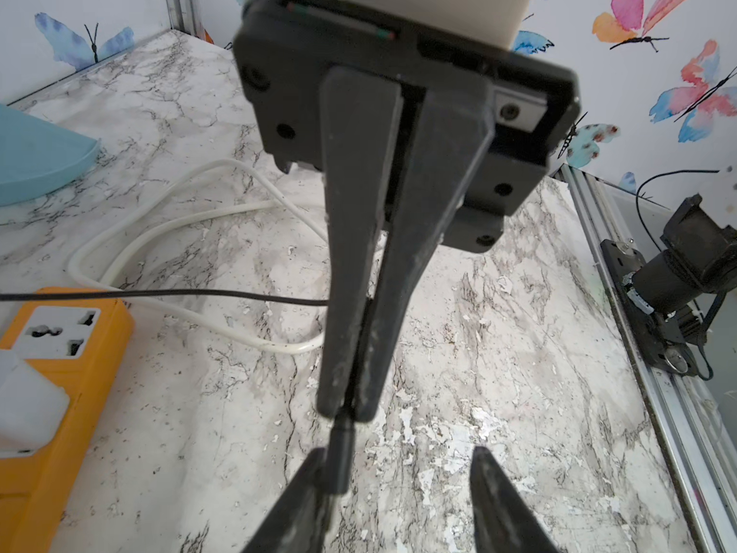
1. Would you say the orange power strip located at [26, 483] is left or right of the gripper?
left
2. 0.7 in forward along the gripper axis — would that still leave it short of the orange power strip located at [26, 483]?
yes
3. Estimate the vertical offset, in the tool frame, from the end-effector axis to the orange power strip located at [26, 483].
down 2.7 in
